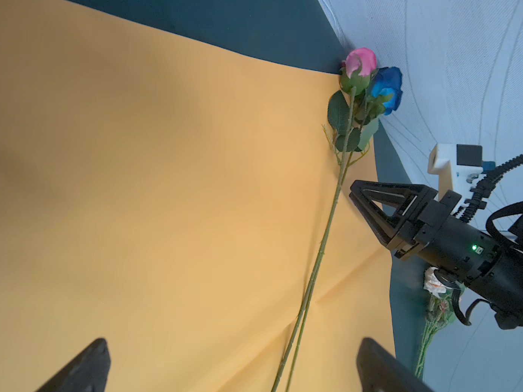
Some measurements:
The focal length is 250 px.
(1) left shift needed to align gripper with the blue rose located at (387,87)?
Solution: Nope
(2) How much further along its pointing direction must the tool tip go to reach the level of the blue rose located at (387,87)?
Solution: Something like 313 mm.
